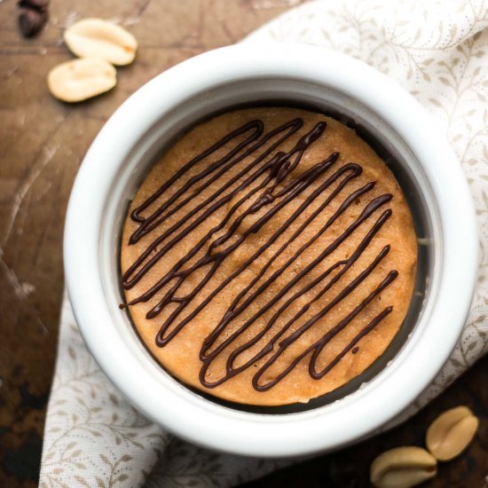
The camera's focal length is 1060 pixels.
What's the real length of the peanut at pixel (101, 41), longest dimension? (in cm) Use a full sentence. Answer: Physically, the peanut at pixel (101, 41) is about 2.0 centimeters in length.
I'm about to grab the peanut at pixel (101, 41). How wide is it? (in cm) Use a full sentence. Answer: In reality, the peanut at pixel (101, 41) is 1.0 centimeters wide.
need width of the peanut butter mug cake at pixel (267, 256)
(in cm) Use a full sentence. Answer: The span of the peanut butter mug cake at pixel (267, 256) from edge to edge is 6.8 centimeters.
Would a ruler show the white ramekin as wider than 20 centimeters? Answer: no
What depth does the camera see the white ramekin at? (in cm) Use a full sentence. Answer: The distance between the lens and the white ramekin is 23.7 centimeters.
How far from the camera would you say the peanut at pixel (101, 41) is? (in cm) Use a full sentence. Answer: Relative to the camera, the peanut at pixel (101, 41) sits at a depth of 28.3 centimeters.
